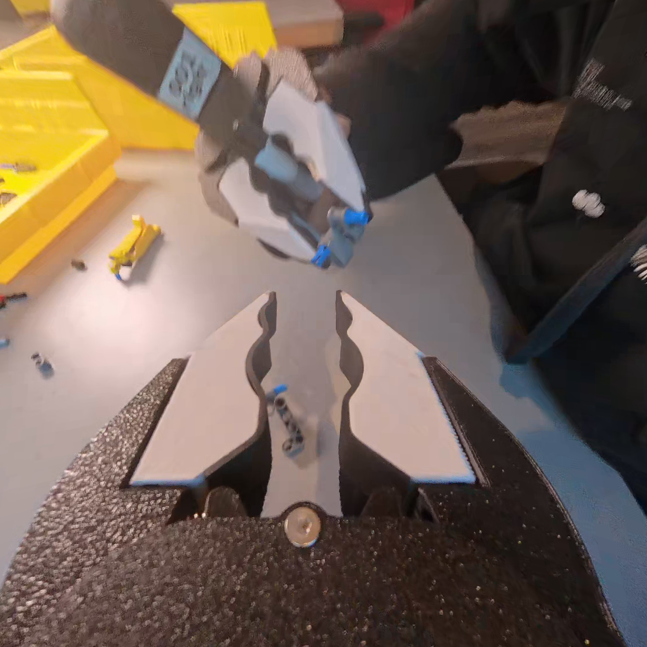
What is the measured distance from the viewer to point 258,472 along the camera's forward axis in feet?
0.249

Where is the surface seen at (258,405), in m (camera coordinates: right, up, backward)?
(-0.017, -0.021, -0.078)

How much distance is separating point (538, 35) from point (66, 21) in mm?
314

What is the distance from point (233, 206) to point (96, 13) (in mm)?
102

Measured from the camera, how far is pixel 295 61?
0.541 ft

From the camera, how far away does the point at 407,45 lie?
30.4 centimetres

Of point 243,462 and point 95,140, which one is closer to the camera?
point 243,462

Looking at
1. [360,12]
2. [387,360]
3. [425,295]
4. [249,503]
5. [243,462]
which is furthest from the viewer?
[360,12]

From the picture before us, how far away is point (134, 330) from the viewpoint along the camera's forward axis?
0.831ft

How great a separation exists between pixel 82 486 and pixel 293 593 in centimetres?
4.6

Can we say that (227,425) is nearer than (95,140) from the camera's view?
Yes

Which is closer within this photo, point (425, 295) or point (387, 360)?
point (387, 360)

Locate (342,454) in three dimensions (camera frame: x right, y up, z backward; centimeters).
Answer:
(0.5, -3.5, -8.2)

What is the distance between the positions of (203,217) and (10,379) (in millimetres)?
220

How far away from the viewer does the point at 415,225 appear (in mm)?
318

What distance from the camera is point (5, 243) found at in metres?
0.267

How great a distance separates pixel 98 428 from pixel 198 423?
188 millimetres

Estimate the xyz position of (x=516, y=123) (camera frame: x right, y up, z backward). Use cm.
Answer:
(111.8, 115.7, -190.2)

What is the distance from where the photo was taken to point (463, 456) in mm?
68

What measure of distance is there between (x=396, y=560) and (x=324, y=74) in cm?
36.7

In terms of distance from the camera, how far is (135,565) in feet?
0.149

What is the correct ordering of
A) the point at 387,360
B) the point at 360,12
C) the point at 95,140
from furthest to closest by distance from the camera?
the point at 360,12 → the point at 95,140 → the point at 387,360

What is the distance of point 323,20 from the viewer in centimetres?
53.4
